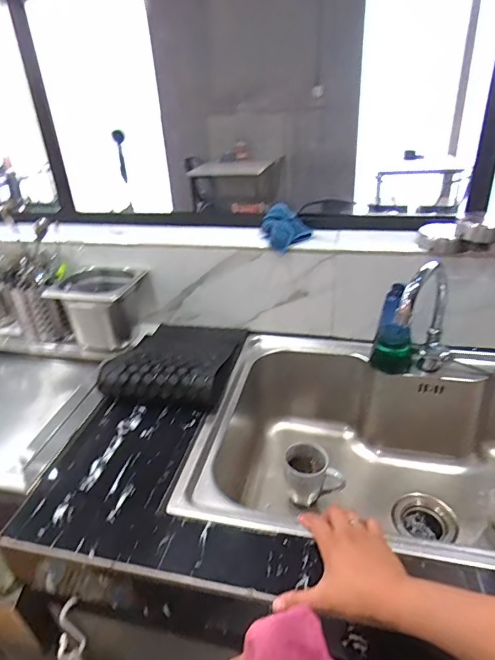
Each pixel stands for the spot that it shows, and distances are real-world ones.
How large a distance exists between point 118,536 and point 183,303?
1.753 ft

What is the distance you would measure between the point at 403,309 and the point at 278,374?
431mm

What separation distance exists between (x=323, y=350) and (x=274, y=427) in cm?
22.1

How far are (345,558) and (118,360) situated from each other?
53.1 centimetres

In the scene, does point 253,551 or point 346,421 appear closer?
point 253,551

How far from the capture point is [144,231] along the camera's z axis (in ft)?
3.543

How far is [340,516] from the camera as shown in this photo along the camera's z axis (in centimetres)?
55.3

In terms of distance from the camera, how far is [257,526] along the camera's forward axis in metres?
0.583

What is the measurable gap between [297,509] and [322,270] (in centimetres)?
48.4

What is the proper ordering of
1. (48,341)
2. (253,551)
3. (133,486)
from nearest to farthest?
1. (253,551)
2. (133,486)
3. (48,341)

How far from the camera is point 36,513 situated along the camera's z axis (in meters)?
0.612

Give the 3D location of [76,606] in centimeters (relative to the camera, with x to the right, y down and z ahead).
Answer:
(-23.9, 38.7, 60.8)

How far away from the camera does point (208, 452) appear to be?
2.321ft

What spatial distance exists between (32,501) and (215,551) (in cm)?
27.8

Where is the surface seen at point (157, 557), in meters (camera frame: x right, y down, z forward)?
(-0.112, 0.283, 0.540)

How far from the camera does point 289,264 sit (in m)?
0.907

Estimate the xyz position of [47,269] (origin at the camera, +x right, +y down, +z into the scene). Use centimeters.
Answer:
(-46.2, -14.0, 100.5)

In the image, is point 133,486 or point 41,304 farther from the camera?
point 41,304

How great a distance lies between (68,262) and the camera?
103.2 centimetres

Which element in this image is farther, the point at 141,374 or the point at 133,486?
the point at 141,374

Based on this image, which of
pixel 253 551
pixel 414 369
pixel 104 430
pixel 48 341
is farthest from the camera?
pixel 48 341

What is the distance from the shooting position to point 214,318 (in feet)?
3.289

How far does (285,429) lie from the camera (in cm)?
101.5
